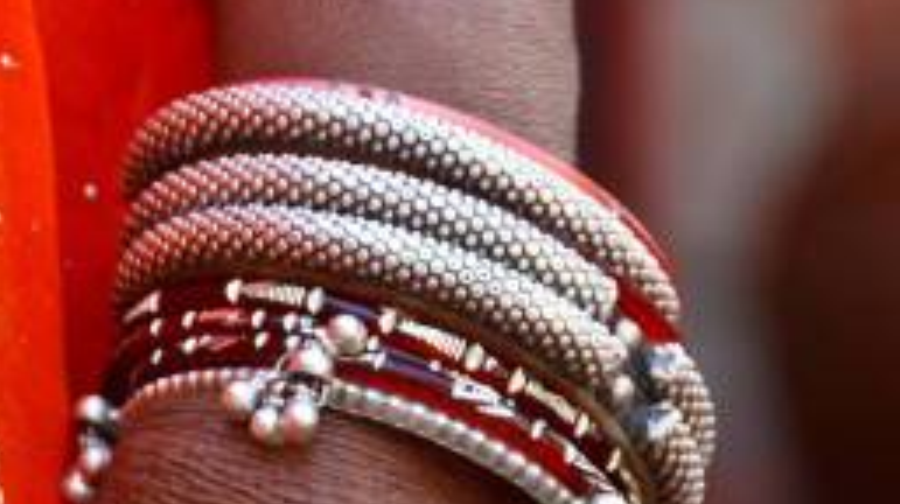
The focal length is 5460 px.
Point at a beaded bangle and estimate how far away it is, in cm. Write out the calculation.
Location: (411, 306)
Edge pixels: (131, 180), (712, 446)
Span in pixels = √((712 - 131)² + (446 - 180)²) = 639 px
Real span ≈ 7.0 cm
Distance = focal length × real span / span in pixels = 5460 × 7.0 / 639 = 59.8 cm
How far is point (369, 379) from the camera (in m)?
0.591
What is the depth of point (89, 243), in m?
0.634
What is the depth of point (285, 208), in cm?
59.8
